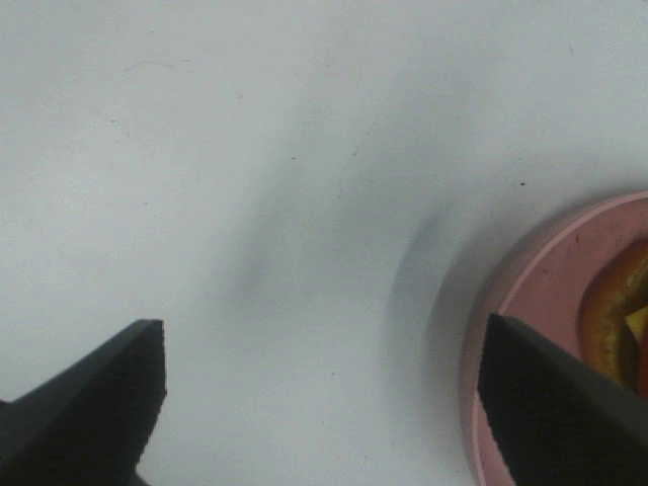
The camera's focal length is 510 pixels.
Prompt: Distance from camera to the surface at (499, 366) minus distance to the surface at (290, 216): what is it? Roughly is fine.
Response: Around -13 cm

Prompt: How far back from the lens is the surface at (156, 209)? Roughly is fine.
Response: Around 23 cm

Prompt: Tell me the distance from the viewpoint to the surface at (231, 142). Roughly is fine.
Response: Around 23 cm

